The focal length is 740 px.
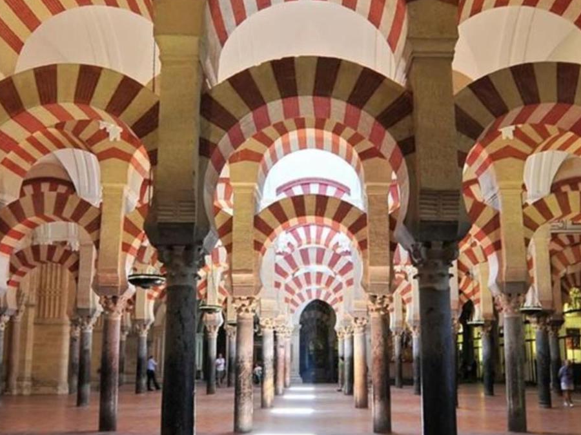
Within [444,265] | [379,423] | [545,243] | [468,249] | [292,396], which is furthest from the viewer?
[292,396]

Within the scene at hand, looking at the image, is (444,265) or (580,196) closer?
(444,265)

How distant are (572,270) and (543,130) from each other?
11610mm

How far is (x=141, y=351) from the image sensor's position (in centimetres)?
1870

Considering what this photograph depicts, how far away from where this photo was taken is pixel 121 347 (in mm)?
22532

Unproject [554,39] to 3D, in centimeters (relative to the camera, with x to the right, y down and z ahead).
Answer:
(352, -237, 972)

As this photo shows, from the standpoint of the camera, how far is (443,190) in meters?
5.86

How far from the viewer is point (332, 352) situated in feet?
97.2

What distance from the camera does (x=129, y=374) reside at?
86.1 ft

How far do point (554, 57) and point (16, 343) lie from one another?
14820 millimetres

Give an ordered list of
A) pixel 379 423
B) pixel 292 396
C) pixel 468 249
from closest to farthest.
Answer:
1. pixel 379 423
2. pixel 468 249
3. pixel 292 396

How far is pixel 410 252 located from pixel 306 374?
24129mm

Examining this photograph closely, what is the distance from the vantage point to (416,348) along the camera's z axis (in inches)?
707

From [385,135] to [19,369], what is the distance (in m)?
16.5

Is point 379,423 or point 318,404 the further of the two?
point 318,404

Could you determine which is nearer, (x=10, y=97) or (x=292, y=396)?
(x=10, y=97)

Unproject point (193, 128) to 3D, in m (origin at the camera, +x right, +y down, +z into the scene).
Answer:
(-0.78, -0.73, 6.04)

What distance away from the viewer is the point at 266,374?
45.0ft

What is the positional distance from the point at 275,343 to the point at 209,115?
16461 millimetres

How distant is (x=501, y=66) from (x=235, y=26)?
4.34 m

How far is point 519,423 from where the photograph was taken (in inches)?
364

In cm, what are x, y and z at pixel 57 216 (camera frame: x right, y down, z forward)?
(-342, -1, 1101)

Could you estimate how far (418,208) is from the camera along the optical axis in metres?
5.89
